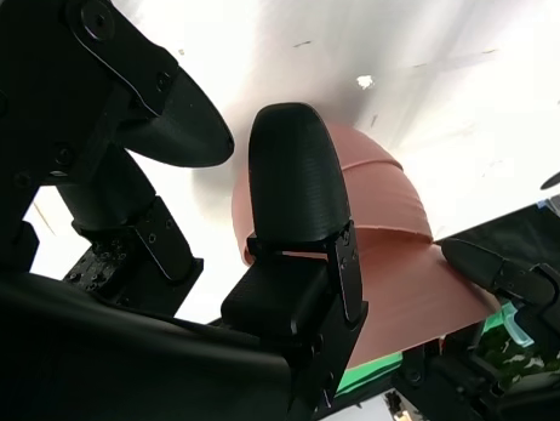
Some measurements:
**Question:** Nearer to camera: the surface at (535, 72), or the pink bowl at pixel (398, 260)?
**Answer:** the pink bowl at pixel (398, 260)

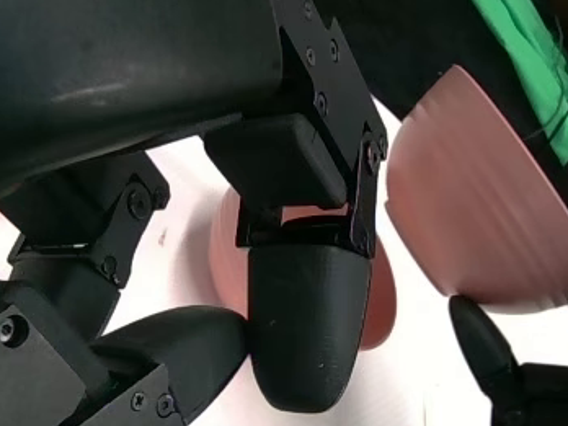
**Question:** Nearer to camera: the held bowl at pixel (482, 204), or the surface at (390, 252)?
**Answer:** the held bowl at pixel (482, 204)

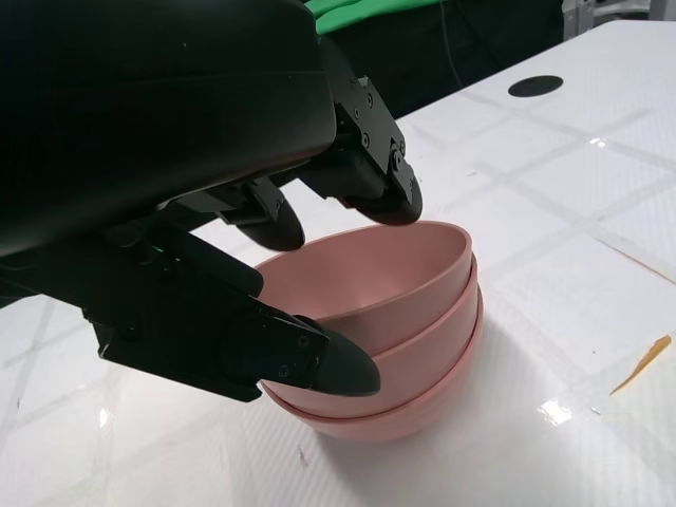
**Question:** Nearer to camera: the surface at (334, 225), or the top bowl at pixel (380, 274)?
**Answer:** the top bowl at pixel (380, 274)

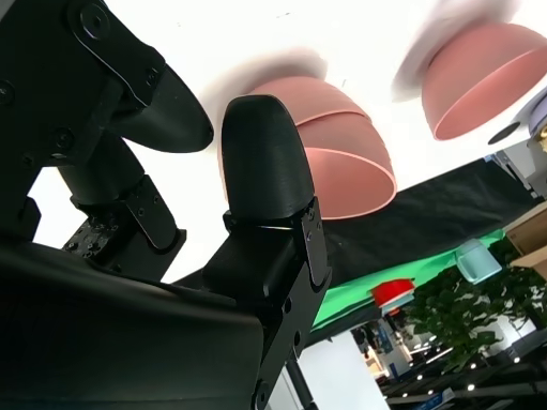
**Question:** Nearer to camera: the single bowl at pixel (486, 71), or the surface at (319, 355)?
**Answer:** the single bowl at pixel (486, 71)

